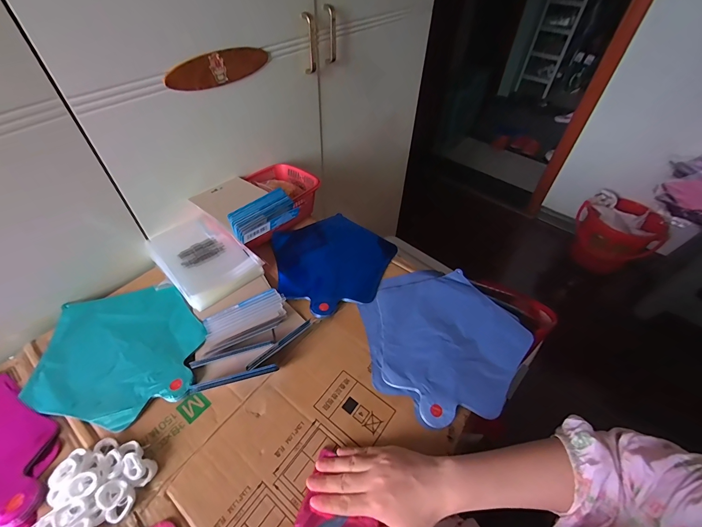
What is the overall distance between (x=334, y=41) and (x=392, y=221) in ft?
2.951

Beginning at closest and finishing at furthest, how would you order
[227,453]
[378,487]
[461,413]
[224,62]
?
[378,487], [227,453], [461,413], [224,62]

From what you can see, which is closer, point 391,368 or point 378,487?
point 378,487

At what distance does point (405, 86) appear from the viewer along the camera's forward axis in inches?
44.81

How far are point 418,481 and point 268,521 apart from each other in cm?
17.1

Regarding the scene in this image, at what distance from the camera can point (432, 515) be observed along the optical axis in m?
0.339

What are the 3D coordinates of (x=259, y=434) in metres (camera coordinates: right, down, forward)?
(-0.117, 0.217, 0.410)

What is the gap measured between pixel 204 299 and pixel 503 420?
151.2 centimetres

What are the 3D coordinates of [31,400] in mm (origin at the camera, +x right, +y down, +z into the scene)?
(-426, 183, 427)

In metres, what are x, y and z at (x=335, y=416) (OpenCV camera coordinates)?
(-0.020, 0.203, 0.430)

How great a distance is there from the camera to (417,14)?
968 millimetres

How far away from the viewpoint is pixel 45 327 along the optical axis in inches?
20.78

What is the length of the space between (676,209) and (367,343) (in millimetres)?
1762

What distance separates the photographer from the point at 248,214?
1.777 feet

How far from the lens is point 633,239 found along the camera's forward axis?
6.416 ft

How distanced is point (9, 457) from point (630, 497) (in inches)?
27.04

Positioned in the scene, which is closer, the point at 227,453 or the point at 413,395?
the point at 227,453

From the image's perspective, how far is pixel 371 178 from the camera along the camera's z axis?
1390 mm

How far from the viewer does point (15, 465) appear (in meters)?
0.378

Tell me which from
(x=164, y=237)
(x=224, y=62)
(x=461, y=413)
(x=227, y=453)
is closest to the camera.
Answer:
(x=227, y=453)

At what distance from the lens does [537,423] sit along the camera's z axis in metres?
1.492

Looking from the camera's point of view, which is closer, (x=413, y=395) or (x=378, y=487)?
(x=378, y=487)

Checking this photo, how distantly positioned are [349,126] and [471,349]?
1010 mm
